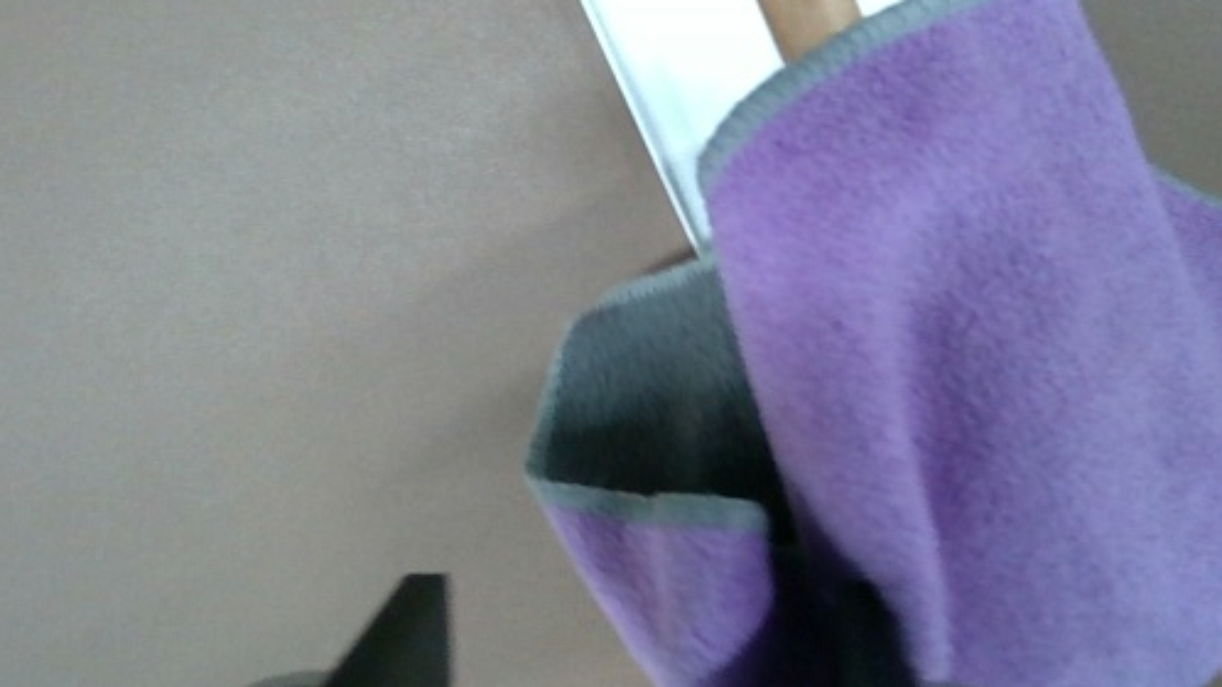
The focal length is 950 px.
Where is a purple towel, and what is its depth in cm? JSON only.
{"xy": [985, 371], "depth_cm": 14.6}
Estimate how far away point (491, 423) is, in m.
0.296
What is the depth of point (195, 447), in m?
0.295
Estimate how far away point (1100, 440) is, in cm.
15.2
